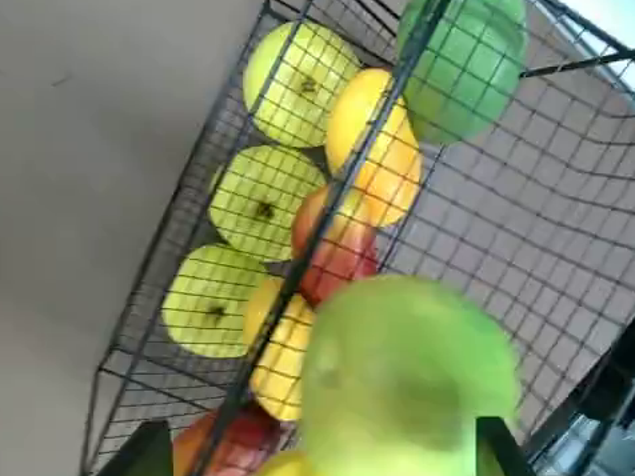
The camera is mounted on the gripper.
Between the surface at (150,76) and the green apple at (408,384), the distance is 46.6cm.
Between the surface at (222,116) and the surface at (582,152), the distance is 40.8cm.
Depth-wise, the surface at (566,356) exceeds the green apple at (408,384) by 46.9cm.
From where the picture was taken, the surface at (200,74) is about 53.4cm away.
